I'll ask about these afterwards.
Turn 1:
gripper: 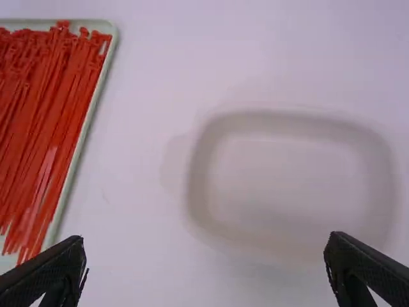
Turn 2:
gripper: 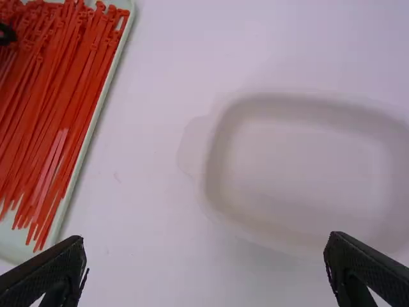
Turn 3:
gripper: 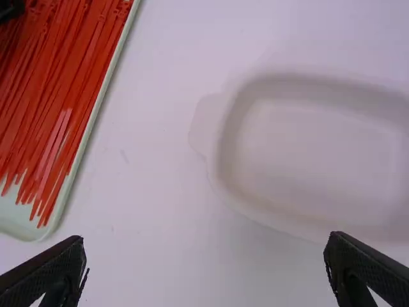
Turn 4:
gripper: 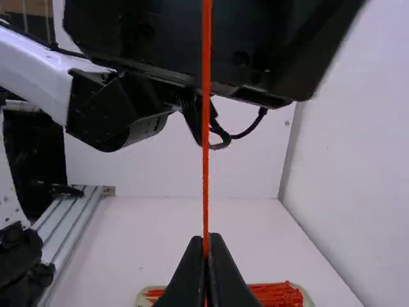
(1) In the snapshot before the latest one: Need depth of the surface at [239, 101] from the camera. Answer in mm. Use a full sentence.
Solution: From the lens, the surface at [239, 101] is about 242 millimetres away.
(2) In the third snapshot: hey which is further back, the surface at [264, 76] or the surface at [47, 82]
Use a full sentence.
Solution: Of the two, the surface at [264, 76] and the surface at [47, 82], the farther is the surface at [47, 82].
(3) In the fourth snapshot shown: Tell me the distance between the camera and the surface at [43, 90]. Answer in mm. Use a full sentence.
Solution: The photo places the surface at [43, 90] at a depth of 219 millimetres.
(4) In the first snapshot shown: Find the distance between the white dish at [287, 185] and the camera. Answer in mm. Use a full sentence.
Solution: Relative to the camera, the white dish at [287, 185] sits at a depth of 261 millimetres.
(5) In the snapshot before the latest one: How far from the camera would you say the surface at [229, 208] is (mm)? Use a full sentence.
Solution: The estimated depth of the surface at [229, 208] from the camera is 252 millimetres.
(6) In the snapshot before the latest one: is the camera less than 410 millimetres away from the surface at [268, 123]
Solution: Yes
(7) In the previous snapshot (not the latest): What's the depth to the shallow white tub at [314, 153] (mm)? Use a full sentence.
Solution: The shallow white tub at [314, 153] lies at roughly 245 millimetres from the camera.
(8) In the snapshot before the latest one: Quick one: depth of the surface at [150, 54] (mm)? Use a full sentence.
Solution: From where the picture was taken, the surface at [150, 54] is about 306 millimetres away.
